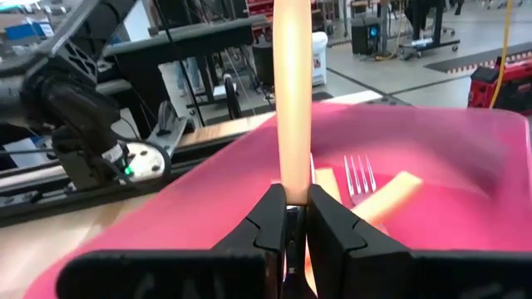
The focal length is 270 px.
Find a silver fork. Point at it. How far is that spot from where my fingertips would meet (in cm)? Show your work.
Where the fingertips would meet: at (295, 197), depth ≈ 10.9 cm
Silver fork: at (359, 189), depth ≈ 23.4 cm
Forward = object depth − fingertip depth = 23.4 − 10.9 = 12.5 cm
Right of the fingertips ≈ 6.8 cm
Down from the fingertips ≈ 1.5 cm
Total distance = √(forward² + right² + down²) = √(12.5² + 6.8² + 1.5²) = 14.3 cm
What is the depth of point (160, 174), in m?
0.300
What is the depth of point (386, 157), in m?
0.258
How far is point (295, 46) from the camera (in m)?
0.084
